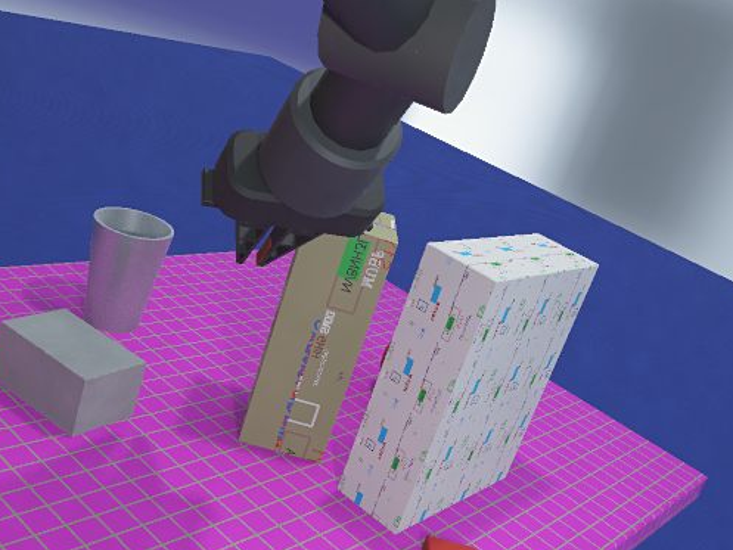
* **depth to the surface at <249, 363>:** 0.834 m
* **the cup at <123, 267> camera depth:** 0.776 m
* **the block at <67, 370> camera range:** 0.638 m
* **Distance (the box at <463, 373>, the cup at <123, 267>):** 0.324 m
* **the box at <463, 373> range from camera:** 0.618 m
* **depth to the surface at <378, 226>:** 0.674 m
